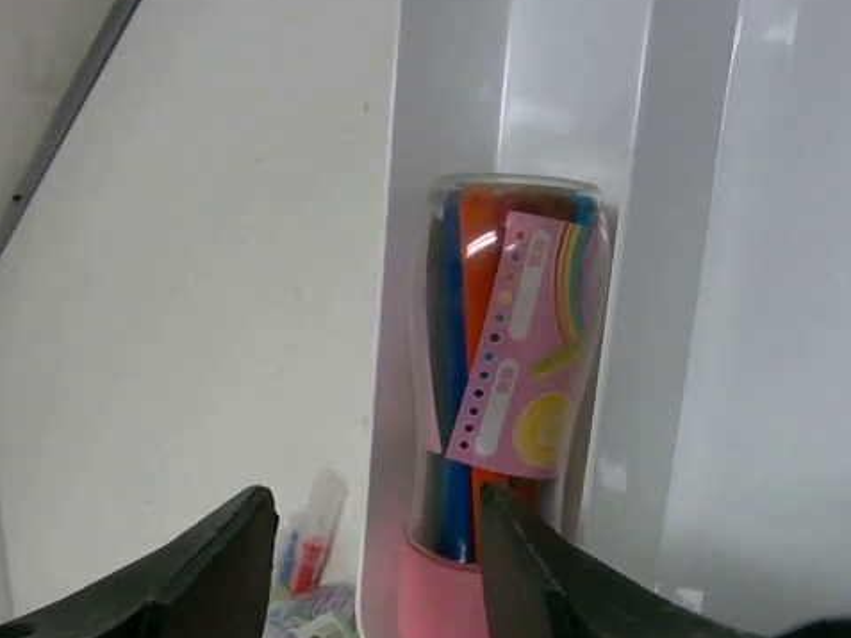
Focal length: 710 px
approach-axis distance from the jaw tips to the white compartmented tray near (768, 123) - 6.1 cm
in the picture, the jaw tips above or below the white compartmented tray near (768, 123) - below
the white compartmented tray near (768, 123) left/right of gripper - right
